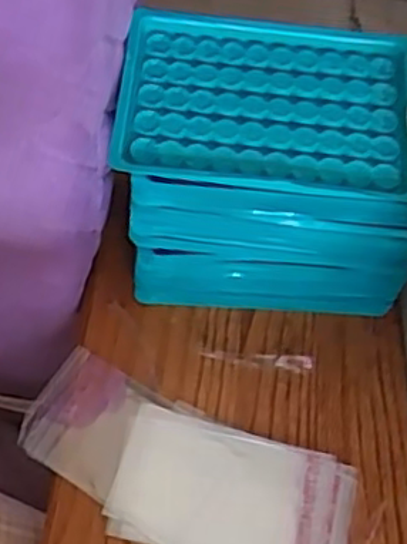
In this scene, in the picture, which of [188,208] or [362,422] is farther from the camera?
[362,422]

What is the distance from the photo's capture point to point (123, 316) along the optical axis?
1.396 ft

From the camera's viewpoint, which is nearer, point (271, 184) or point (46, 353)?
point (271, 184)

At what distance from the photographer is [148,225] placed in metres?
0.37

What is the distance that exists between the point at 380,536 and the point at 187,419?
0.10m

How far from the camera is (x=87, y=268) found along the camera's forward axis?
0.42 metres

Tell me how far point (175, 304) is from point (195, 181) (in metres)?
0.09

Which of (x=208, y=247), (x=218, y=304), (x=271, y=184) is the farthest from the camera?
(x=218, y=304)

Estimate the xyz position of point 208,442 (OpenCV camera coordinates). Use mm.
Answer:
(2, 81, 388)

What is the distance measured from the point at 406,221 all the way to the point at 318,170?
0.140ft

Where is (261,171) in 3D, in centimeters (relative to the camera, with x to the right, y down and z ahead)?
(2.4, -4.2, 34.8)

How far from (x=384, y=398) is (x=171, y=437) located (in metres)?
0.11

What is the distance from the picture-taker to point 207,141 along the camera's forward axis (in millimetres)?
357

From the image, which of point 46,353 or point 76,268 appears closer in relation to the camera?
point 76,268

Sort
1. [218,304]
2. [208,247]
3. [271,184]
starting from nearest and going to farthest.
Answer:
1. [271,184]
2. [208,247]
3. [218,304]

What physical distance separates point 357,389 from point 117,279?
134mm

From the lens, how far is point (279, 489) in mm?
379

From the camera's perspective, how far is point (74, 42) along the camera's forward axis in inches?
12.07

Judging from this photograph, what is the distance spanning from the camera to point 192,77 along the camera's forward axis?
0.37 metres

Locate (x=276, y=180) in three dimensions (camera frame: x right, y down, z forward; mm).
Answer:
(30, -38, 346)

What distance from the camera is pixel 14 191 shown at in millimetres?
355

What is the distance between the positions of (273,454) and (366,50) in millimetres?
190

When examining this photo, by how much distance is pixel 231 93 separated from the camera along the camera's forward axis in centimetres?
36.8
